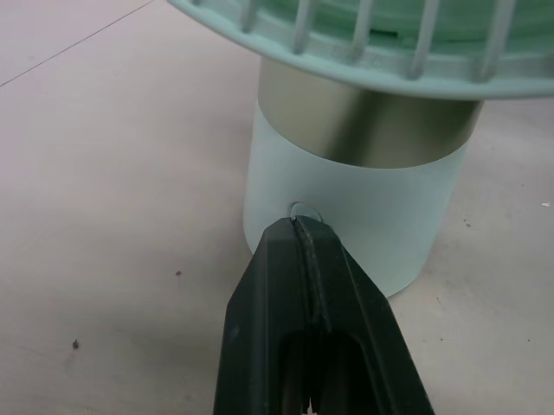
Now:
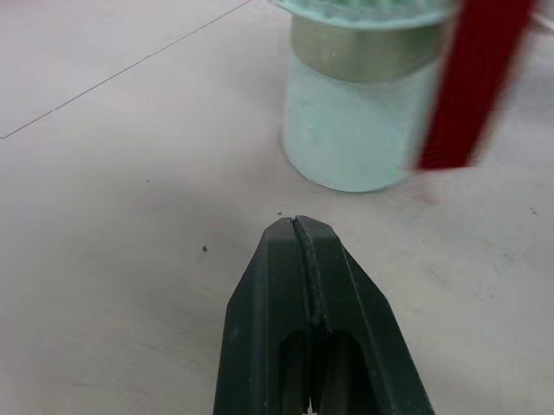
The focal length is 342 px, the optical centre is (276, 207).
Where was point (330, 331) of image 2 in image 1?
on the gripper
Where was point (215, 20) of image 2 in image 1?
[93, 33]
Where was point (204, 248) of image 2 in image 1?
[73, 344]
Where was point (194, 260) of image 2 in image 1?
[57, 367]
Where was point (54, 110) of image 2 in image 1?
out of view
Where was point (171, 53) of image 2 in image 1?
[34, 76]
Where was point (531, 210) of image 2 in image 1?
[463, 223]
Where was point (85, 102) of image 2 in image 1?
out of view
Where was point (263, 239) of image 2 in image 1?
on the gripper
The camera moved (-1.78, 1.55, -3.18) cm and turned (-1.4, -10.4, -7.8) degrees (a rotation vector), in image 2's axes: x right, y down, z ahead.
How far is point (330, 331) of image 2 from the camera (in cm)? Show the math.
In image 1: it moves with the camera, so can't triangulate
Estimated depth ≈ 5.8 cm
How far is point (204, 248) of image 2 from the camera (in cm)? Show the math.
In image 1: (73, 344)
Lens distortion: small
Without the rotation = (73, 344) rotated by (1.4, 10.4, 7.8) degrees = (137, 301)
Shift in x = 137 - 204 = -67 px
Pixels from centre = 137 - 276 = -139 px
Depth = (focal length * move right - pixels from centre * move ahead) / shift = (342 * (-1.78) - (-139) * (-3.18)) / (-67) = (-608.76 - 442.02) / (-67) = -1050.78 / (-67) = 15.7 cm
